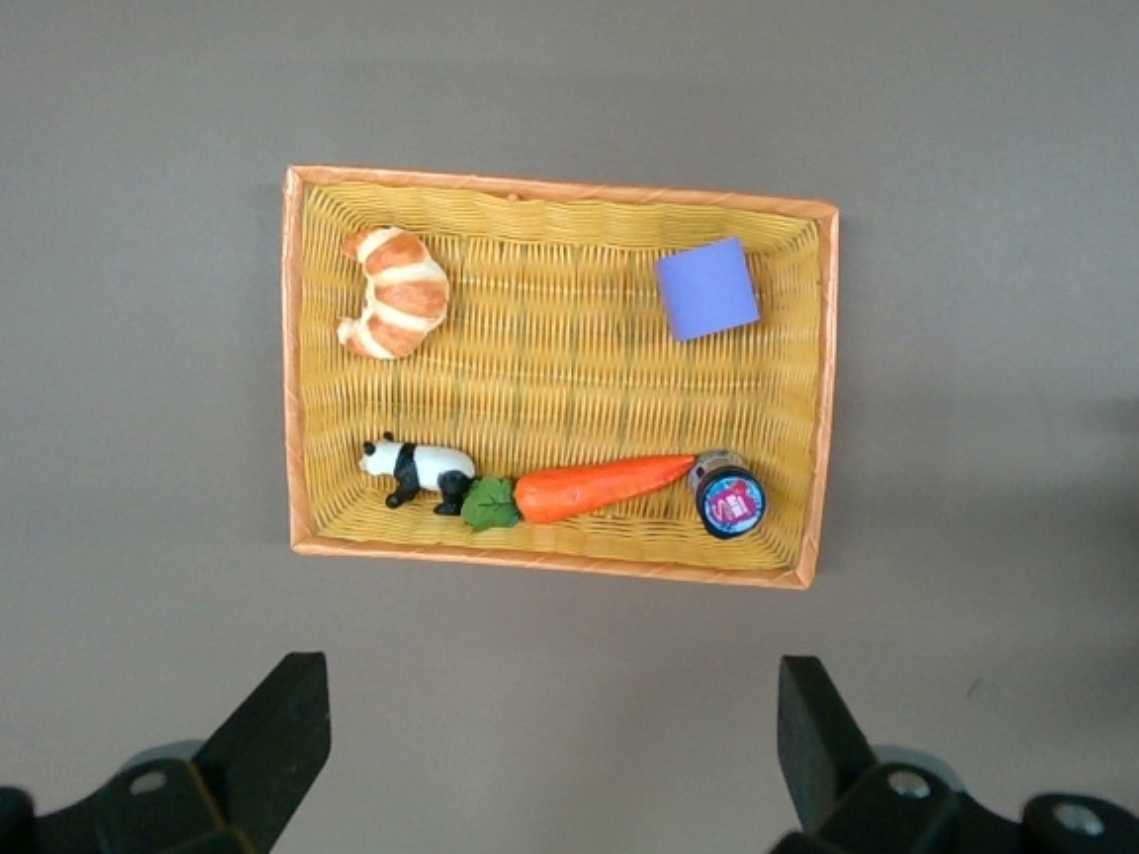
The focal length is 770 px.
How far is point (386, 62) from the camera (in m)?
0.591
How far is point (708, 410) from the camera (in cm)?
61.6
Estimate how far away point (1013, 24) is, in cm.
58.5
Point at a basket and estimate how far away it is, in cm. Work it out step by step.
Location: (552, 364)
Opposite edges: (285, 357), (832, 395)
Apparent size = √((832 − 285)² + (395 − 357)²) = 548 px
Real size ≈ 39.8 cm
Distance from the camera = focal length × real size / apparent size = 770 × 39.8 / 548 = 55.9 cm
